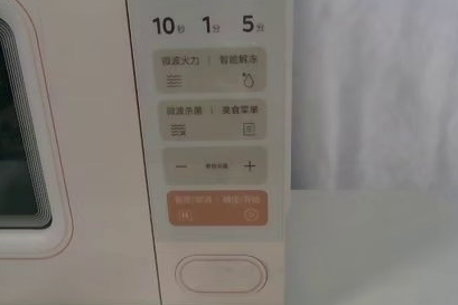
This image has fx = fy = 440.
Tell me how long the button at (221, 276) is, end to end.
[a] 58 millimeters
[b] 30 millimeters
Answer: a
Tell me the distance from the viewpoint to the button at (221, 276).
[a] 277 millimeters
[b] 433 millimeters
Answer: a
